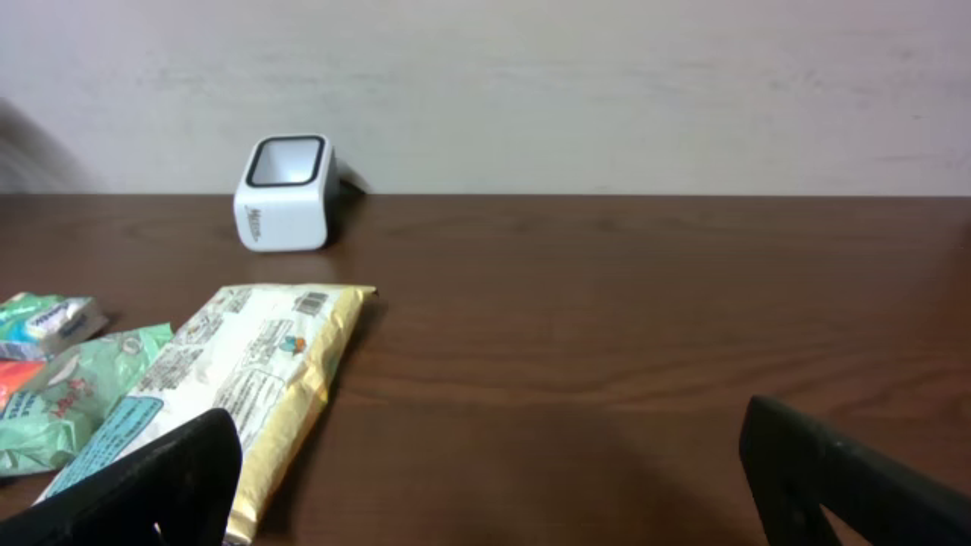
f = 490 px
How much distance separates the camera from the green packet at (55, 411)?
0.273 metres

How far do I need to slide sideways to line up with the green packet at (55, 411)?
left by 0.239 metres

